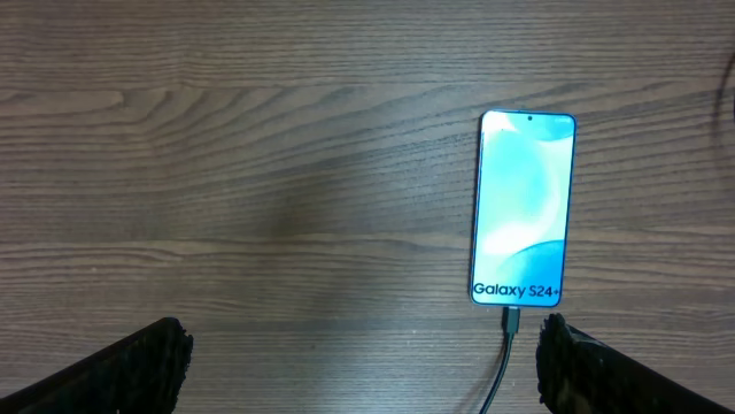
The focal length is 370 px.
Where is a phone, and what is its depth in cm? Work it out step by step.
Location: (525, 209)
Opposite edges: (514, 305), (529, 112)
Size in the image = sqrt((529 - 514)^2 + (305 - 112)^2) = 194 px
Actual size ≈ 15.7 cm
Depth = focal length * actual size / size in the image = 370 * 15.7 / 194 = 29.9 cm
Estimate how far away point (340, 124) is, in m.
0.302
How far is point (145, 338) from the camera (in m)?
0.079
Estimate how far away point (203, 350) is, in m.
0.316
